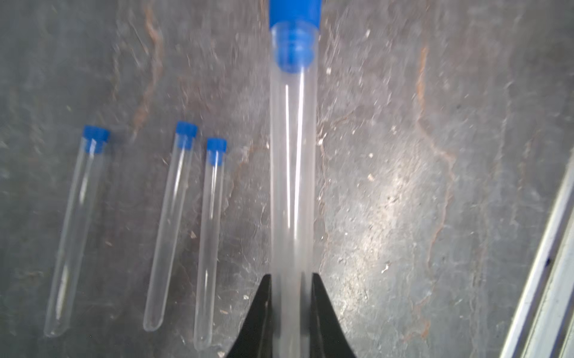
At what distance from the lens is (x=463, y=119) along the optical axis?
0.188 m

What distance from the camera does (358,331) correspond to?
0.556 feet

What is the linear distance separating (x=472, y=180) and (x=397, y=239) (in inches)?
3.41

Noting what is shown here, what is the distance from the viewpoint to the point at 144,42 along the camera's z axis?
0.189m

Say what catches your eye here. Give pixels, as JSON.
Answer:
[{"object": "held tube", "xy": [292, 170]}, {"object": "blue stopper", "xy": [293, 37]}]

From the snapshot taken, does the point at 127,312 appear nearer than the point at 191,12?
Yes

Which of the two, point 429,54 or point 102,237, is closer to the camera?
point 102,237

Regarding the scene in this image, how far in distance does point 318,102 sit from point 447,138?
12.3 centimetres

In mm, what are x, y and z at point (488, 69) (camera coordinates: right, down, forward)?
(190, -95, 193)

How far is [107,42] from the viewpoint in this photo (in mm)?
188

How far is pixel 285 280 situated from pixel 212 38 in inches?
8.23

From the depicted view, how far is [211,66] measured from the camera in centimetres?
18.7

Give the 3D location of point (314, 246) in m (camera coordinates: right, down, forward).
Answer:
(0.021, 0.059, 0.175)

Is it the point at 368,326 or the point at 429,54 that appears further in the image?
the point at 429,54

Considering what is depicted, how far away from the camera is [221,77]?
0.612 ft

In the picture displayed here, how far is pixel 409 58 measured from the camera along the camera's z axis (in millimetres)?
192

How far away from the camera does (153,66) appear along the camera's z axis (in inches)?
7.35

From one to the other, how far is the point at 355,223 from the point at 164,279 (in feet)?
0.557
